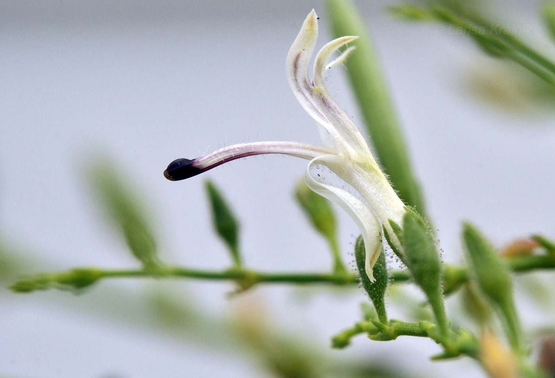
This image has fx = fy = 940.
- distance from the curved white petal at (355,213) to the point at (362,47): 2 centimeters.
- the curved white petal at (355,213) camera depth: 5 centimeters.
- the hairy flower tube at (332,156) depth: 5 centimeters.
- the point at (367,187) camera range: 5 centimeters.
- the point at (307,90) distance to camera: 5 centimeters.
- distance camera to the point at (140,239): 6 centimeters.
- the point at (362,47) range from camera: 6 centimeters.
